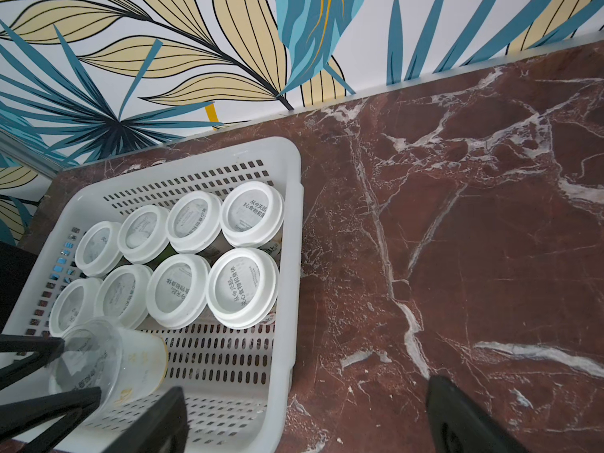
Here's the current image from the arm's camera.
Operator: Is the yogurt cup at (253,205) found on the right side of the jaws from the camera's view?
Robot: no
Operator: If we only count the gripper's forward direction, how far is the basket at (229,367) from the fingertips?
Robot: 14.6 cm in the pointing direction.
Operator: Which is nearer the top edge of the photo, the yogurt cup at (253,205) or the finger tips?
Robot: The yogurt cup at (253,205) is closer to the top edge than the finger tips.
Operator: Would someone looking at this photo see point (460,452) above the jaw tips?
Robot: No.
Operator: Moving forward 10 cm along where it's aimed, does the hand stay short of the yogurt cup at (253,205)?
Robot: yes
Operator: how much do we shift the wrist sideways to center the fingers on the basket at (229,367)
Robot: From here, 8.9 cm to the left.
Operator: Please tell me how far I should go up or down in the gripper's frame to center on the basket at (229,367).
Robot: Go 17.0 cm down.
